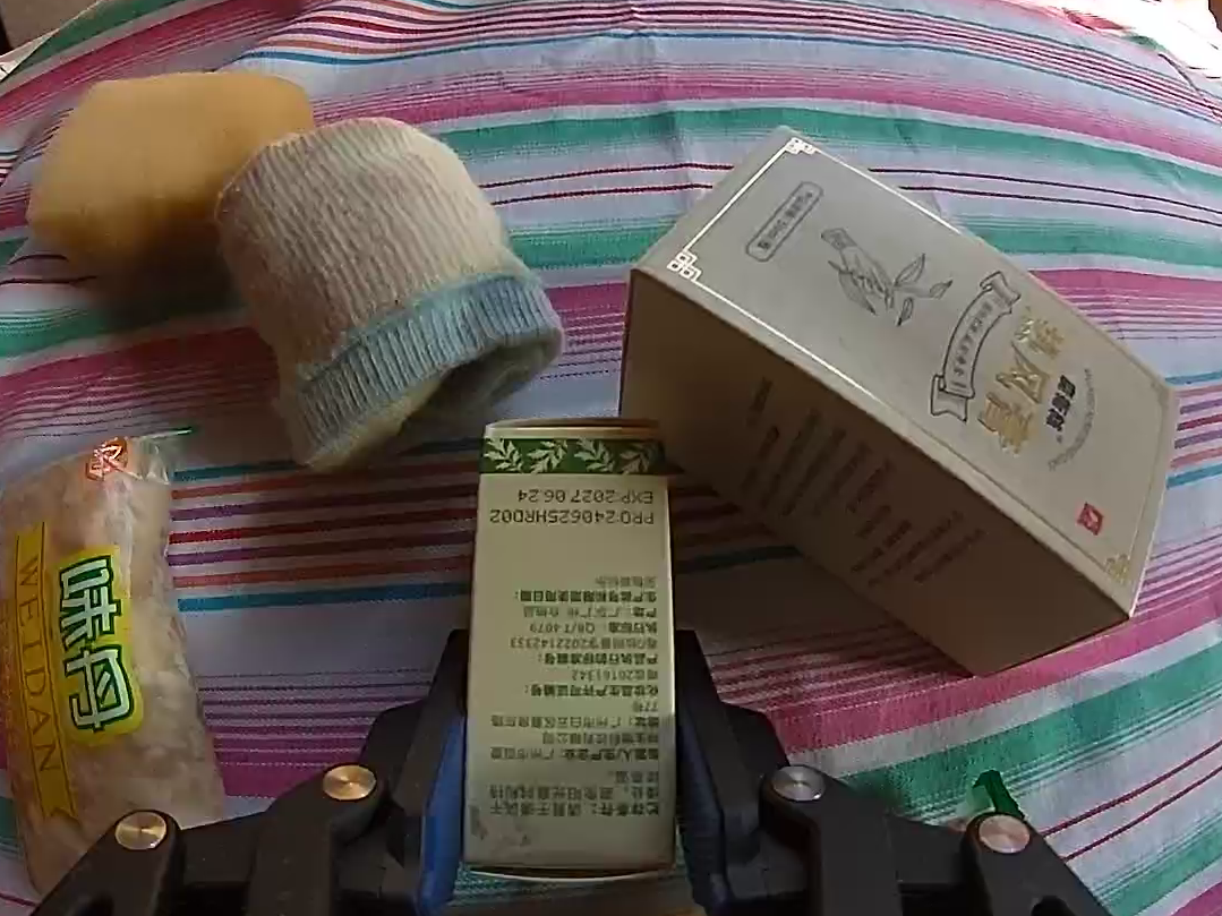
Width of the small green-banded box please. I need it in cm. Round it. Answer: Roughly 3 cm.
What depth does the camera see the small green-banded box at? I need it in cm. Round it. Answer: Roughly 10 cm.
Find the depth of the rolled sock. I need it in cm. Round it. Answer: Roughly 12 cm.
